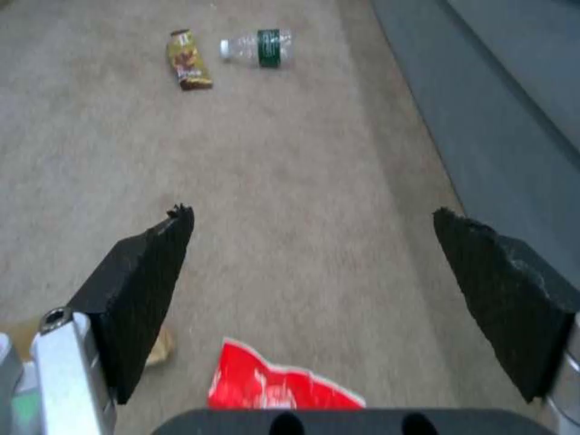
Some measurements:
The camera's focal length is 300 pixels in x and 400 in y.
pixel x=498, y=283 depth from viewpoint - 0.089 m.
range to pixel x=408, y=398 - 0.333 m.
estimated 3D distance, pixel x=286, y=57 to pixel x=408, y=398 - 0.608 m.
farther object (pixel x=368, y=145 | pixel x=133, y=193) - Pixel x=368, y=145.
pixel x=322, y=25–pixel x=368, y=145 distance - 0.458 m.
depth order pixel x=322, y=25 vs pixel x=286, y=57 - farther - Pixel x=322, y=25.
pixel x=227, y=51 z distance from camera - 0.707 m.
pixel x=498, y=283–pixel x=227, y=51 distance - 0.728 m.
